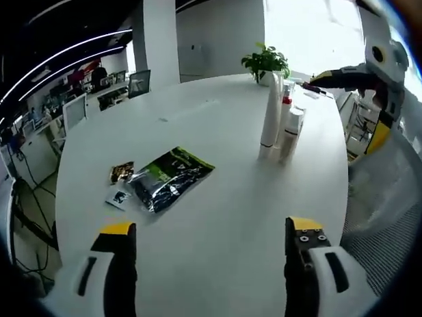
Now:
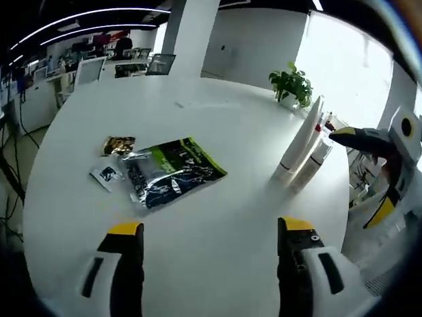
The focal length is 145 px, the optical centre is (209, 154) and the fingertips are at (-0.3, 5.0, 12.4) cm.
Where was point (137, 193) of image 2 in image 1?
[146, 204]
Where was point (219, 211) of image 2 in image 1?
[213, 201]
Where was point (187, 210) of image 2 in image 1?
[186, 208]
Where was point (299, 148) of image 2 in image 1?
[271, 126]
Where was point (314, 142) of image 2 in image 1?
[287, 114]
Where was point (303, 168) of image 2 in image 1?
[283, 141]
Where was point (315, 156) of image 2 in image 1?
[289, 128]
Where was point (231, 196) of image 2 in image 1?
[222, 185]
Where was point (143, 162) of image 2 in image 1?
[144, 179]
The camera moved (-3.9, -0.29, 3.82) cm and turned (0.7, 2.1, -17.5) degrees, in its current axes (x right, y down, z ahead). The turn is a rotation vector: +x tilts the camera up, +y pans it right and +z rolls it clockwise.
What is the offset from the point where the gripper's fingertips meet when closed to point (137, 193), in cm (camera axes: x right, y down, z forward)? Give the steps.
Match in image 1: (146, 204)
Lens distortion: too large to triangulate
Depth ≈ 18.0 cm
Right of the camera ≈ -10.0 cm
Down from the camera ≈ 5.5 cm
From the fingertips = (right, down, depth) - fingertips = (-10.0, 5.5, 18.0) - (-0.3, 5.0, 12.4) = (-9.7, 0.5, 5.6) cm
Between the fingers? no
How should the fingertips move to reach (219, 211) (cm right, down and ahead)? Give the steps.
Match in image 1: (213, 201)
Lens distortion: small
Without the rotation = (213, 201) rotated by (-0.7, -2.1, 17.5) degrees = (193, 201)
Parallax in x = 193 - 219 = -26 px
Pixels from centre = 193 - 209 = -16 px
Depth = (focal length · move right - pixels from centre · move ahead) / parallax = (145 · (-3.9) - (-16) · 3.82) / (-26) = (-565.5 - (-61.12)) / (-26) = -504.38 / (-26) = 19.4 cm
Right of the camera ≈ 1.4 cm
Down from the camera ≈ 8.1 cm
From the fingertips = (right, down, depth) - fingertips = (1.4, 8.1, 19.4) - (-0.3, 5.0, 12.4) = (1.7, 3.1, 7.0) cm
Between the fingers? no
